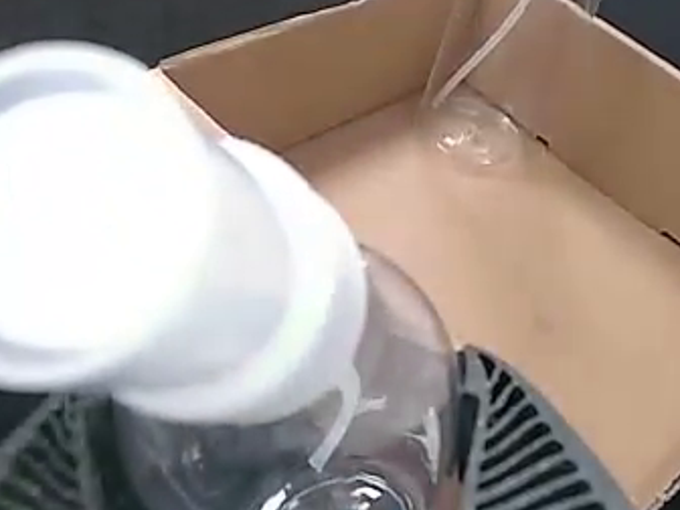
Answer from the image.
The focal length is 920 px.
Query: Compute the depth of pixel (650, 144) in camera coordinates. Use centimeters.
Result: roughly 30.7 centimeters
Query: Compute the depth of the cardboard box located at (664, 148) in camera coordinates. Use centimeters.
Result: roughly 30.4 centimeters
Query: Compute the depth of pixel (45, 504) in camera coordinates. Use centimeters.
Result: roughly 9.4 centimeters
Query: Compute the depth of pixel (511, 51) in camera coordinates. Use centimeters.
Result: roughly 28.6 centimeters
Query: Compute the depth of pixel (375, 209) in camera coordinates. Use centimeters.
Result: roughly 29.5 centimeters
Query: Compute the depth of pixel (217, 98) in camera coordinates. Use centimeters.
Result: roughly 26.4 centimeters
